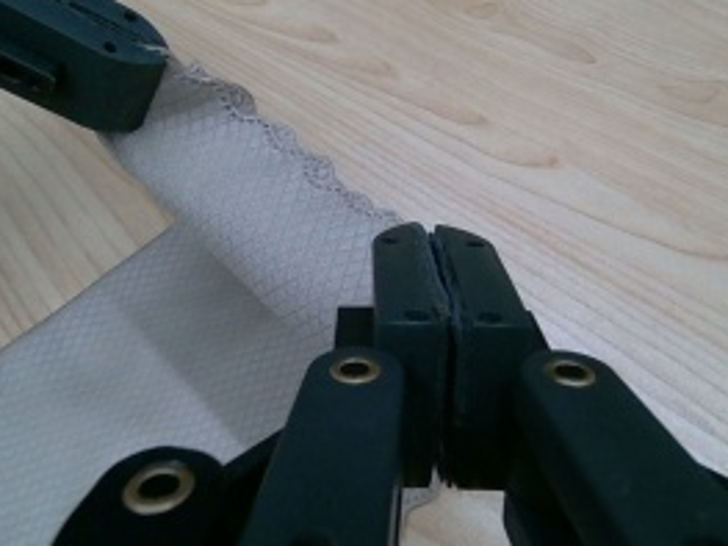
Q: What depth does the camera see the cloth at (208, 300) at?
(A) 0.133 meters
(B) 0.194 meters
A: B
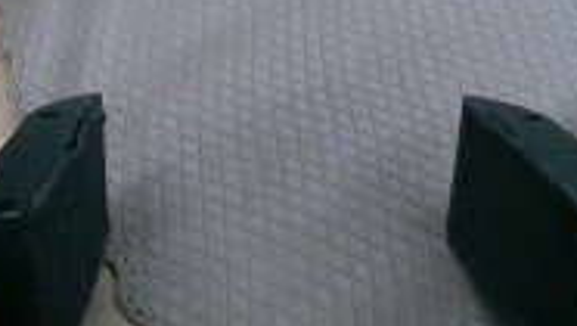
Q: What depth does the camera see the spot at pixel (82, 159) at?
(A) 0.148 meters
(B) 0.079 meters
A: B
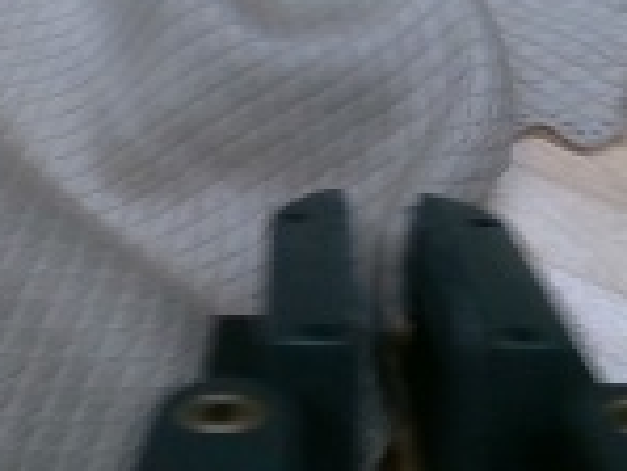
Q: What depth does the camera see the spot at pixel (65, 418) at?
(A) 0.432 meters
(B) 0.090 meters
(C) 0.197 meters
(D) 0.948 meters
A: B
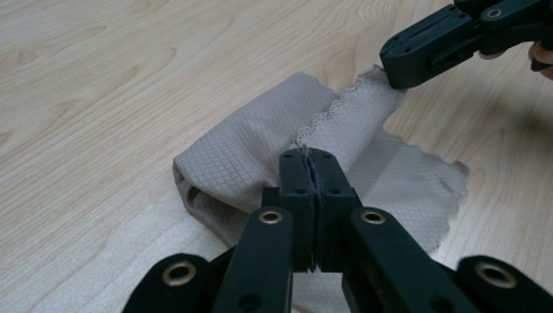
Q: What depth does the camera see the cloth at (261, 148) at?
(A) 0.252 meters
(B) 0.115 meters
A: B
